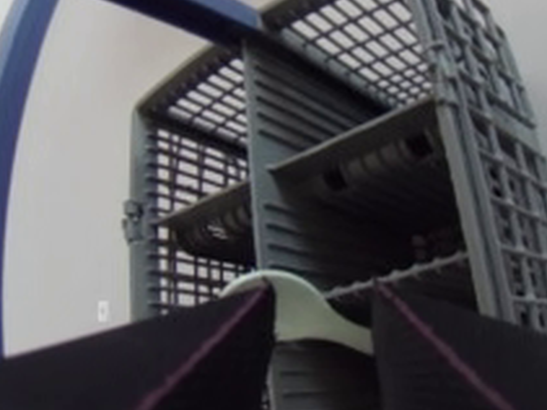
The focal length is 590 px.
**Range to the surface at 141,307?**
Maybe 0.242 m.

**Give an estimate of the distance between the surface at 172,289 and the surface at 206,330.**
Close to 0.182 m.

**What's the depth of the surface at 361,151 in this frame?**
0.197 m, roughly.

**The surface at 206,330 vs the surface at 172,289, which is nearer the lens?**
I'd say the surface at 206,330.

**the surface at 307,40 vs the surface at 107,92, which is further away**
The surface at 107,92 lies farther out.

